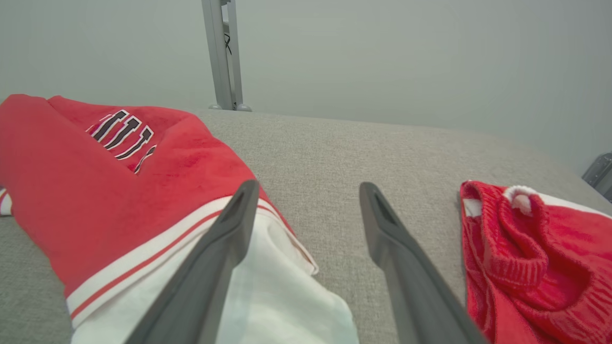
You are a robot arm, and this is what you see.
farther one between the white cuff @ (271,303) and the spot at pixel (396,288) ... The white cuff @ (271,303).
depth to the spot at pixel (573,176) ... 11.3 inches.
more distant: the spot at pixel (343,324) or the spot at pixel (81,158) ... The spot at pixel (81,158).
